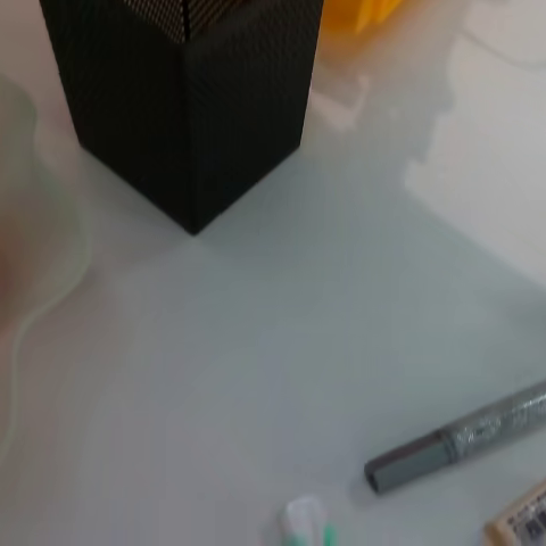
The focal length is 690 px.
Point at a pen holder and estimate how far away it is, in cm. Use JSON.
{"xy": [187, 91], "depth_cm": 21.7}
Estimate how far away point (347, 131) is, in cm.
33.5
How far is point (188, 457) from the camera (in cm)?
25.1
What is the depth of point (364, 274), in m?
0.298
